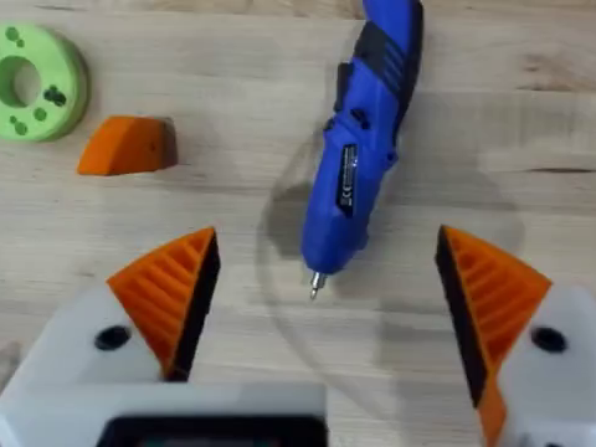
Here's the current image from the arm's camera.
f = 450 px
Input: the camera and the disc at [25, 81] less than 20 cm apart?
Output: no
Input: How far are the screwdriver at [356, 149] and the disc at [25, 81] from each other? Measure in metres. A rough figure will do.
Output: About 0.27 m apart.
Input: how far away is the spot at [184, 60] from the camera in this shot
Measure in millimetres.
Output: Close to 351 mm.
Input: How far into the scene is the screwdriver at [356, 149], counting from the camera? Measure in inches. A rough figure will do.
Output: Somewhere near 12 in.
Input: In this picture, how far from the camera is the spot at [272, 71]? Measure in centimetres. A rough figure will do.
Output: I'd say 35 cm.
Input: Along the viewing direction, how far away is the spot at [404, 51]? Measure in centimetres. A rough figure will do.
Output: That's 30 cm.
